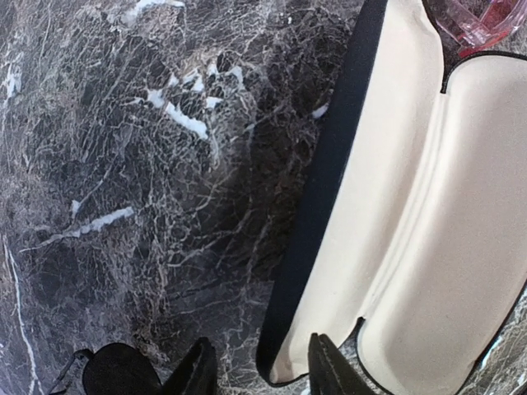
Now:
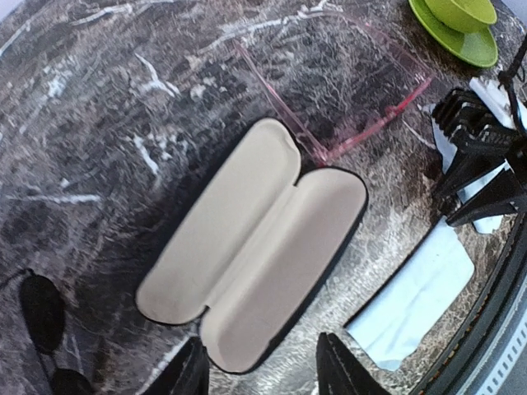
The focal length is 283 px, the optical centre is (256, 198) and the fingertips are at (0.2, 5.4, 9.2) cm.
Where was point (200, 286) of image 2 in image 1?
[343, 293]
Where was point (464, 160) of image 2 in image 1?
out of view
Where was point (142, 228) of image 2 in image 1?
[217, 233]
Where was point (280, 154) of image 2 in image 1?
[410, 44]
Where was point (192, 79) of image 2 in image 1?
out of view
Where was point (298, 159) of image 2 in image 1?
[439, 47]
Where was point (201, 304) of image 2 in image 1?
[353, 319]
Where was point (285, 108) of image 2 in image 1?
out of view
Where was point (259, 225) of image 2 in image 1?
[417, 166]
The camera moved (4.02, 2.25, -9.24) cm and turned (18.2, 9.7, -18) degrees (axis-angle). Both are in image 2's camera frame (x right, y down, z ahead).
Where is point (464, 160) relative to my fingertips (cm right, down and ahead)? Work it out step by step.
In image 1: out of view, so can't triangulate
Estimated depth ≈ 18.6 cm
Right of the camera ≈ 17.0 cm
Down from the camera ≈ -3.1 cm
From the fingertips = (right, down, depth) - fingertips = (17.0, -3.1, 18.6) - (0.2, 5.4, 9.2) = (16.8, -8.5, 9.4) cm
If I closed now, would that point be between the fingertips? no
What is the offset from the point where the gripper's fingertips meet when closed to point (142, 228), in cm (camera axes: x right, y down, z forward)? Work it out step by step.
In image 1: (217, 233)
Lens distortion: small
With the camera's turn undone = (217, 233) rotated by (-18.2, -9.7, 18) degrees = (135, 309)
Shift in y = 309 - 228 = 81 px
Pixels from centre = 309 - 198 = 111 px
Depth = (focal length · move down - pixels from centre · move ahead) / shift = (283 · 2.25 - 111 · (-9.24)) / 81 = (636.75 - (-1025.64)) / 81 = 1662.39 / 81 = 20.5 cm
Right of the camera ≈ -8.8 cm
Down from the camera ≈ 2.3 cm
From the fingertips = (right, down, depth) - fingertips = (-8.8, 2.3, 20.5) - (0.2, 5.4, 9.2) = (-9.0, -3.1, 11.3) cm
If I closed now, would that point be between the fingertips? no
